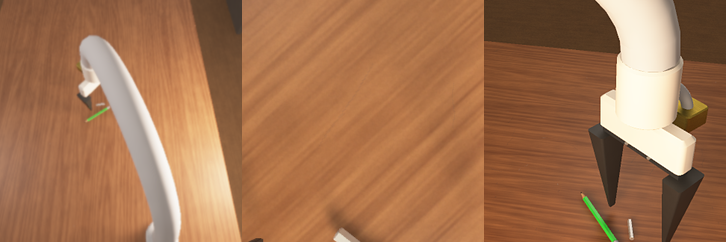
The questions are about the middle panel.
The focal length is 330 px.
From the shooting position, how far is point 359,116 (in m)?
0.15

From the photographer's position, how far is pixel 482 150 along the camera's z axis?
145 millimetres

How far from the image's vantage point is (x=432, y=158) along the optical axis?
0.15m

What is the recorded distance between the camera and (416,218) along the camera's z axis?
0.15m

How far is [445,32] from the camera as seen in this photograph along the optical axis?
145mm

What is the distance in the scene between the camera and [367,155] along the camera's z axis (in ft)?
0.49

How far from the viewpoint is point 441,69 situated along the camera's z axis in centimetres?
14.6

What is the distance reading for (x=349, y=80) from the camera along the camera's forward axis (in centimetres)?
14.9
